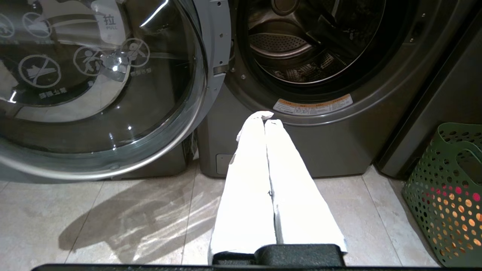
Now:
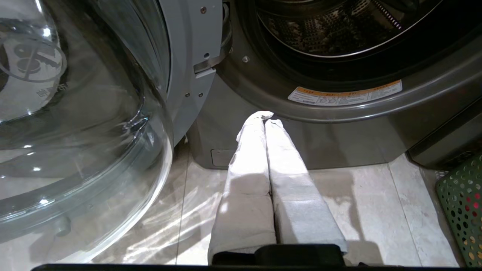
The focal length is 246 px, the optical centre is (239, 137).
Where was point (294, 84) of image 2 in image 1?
[276, 96]
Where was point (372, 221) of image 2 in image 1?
[351, 219]
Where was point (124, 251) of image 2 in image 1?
[139, 241]
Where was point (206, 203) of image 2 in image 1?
[210, 204]
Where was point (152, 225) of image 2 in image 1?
[163, 221]
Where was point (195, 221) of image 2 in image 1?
[201, 217]
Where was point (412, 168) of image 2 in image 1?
[382, 179]
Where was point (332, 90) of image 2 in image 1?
[304, 101]
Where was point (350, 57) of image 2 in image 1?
[315, 83]
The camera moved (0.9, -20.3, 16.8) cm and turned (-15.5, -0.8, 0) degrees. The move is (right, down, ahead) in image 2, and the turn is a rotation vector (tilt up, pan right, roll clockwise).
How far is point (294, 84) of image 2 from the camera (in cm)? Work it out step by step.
In image 1: (276, 96)
Lens distortion: small
Without the rotation = (276, 96) rotated by (15.5, 0.8, 0) degrees = (283, 22)
Parallax in y = 22 - 84 = -62 px
Pixels from centre = 22 - 137 = -115 px
Depth = (focal length × move down - pixels from centre × move ahead) / parallax = (246 × (-20.3) - (-115) × 16.8) / (-62) = (-4993.8 - (-1932)) / (-62) = -3061.8 / (-62) = 49.4 cm
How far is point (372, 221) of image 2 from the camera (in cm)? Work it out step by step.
In image 1: (351, 219)
Lens distortion: small
Without the rotation = (351, 219) rotated by (15.5, 0.8, 0) degrees = (349, 150)
Parallax in y = 150 - 221 = -71 px
Pixels from centre = 150 - 137 = 13 px
Depth = (focal length × move down - pixels from centre × move ahead) / parallax = (246 × (-20.3) - 13 × 16.8) / (-71) = (-4993.8 - 218.4) / (-71) = -5212.2 / (-71) = 73.4 cm
